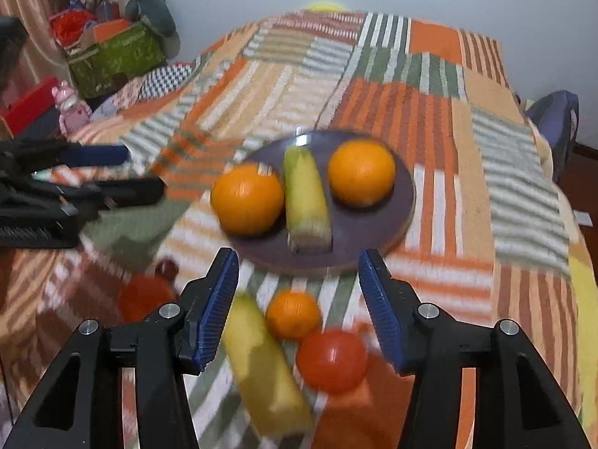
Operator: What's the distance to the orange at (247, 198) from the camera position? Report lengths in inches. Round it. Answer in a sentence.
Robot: Along the camera's viewing axis, the orange at (247, 198) is 9 in out.
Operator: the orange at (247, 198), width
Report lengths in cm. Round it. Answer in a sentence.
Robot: In reality, the orange at (247, 198) is 6 cm wide.
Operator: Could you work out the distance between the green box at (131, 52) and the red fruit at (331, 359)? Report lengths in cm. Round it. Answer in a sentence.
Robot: The green box at (131, 52) and the red fruit at (331, 359) are 164 cm apart.
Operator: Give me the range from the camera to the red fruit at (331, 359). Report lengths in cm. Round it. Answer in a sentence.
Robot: The distance from the camera to the red fruit at (331, 359) is 14 cm.
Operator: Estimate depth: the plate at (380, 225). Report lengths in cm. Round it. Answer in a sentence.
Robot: From where the picture was taken, the plate at (380, 225) is about 24 cm away.
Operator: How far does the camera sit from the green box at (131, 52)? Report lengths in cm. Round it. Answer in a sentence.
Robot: In camera coordinates, the green box at (131, 52) has a depth of 123 cm.
